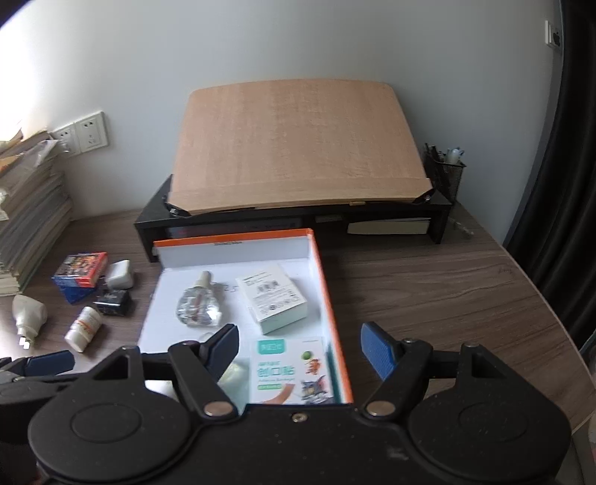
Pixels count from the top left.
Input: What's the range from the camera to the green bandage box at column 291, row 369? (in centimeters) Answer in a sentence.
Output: Seen from the camera, the green bandage box at column 291, row 369 lies at a depth of 23.1 cm.
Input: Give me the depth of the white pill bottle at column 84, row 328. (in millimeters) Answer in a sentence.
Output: The distance from the camera to the white pill bottle at column 84, row 328 is 264 mm.
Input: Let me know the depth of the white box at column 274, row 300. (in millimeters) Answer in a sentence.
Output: The estimated depth of the white box at column 274, row 300 from the camera is 302 mm.
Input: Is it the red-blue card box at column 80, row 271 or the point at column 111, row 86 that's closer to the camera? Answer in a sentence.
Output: When the red-blue card box at column 80, row 271 and the point at column 111, row 86 are compared by distance to the camera, the closer is the red-blue card box at column 80, row 271.
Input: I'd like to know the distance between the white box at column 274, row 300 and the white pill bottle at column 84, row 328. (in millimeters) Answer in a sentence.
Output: In the real scene, the white box at column 274, row 300 and the white pill bottle at column 84, row 328 are separated by 250 mm, point to point.
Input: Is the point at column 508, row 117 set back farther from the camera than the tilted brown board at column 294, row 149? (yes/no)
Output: yes
